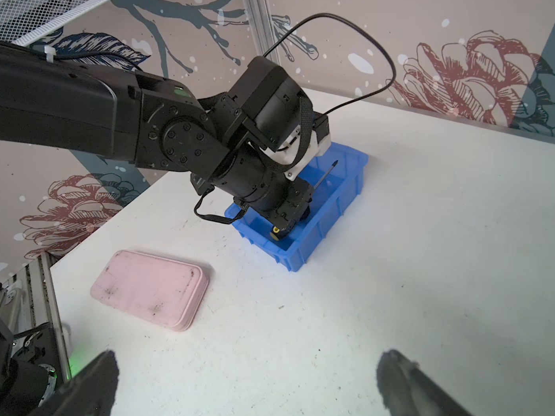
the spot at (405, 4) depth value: 0.479 m
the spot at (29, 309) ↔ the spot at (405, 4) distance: 0.853 m
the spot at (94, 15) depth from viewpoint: 0.470 m
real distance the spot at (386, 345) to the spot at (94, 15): 0.690 m
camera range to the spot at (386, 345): 0.307 m
